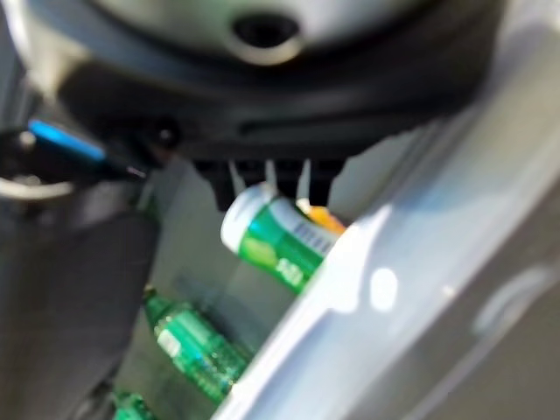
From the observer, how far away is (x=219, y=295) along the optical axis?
35.7cm

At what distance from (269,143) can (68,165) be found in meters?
0.042

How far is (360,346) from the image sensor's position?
0.069 meters

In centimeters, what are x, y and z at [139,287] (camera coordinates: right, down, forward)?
(-3.9, 1.9, 7.4)

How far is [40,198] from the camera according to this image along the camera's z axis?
0.046m

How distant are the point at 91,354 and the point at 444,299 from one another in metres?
0.088

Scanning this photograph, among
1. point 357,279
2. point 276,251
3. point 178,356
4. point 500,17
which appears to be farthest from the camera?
point 178,356

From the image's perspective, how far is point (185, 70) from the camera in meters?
0.046

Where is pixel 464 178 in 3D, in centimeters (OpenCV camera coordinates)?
(4.2, -0.9, 6.1)

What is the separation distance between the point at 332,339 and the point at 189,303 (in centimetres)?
35.2

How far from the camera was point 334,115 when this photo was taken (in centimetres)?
5.2

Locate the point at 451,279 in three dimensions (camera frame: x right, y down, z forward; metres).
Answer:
(0.040, 0.014, 0.061)

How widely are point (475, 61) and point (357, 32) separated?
0.084ft

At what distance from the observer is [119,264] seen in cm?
6.3

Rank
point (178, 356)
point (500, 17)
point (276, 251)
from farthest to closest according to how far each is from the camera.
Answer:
1. point (178, 356)
2. point (276, 251)
3. point (500, 17)

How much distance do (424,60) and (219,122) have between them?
40 millimetres

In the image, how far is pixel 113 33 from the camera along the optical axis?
0.140ft

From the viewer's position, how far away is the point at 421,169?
0.066 m

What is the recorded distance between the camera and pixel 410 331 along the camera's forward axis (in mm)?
65

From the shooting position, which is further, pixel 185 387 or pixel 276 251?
pixel 185 387

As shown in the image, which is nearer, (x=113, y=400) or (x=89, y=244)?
(x=89, y=244)

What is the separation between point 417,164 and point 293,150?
0.032 meters

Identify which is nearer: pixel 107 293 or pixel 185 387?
pixel 107 293
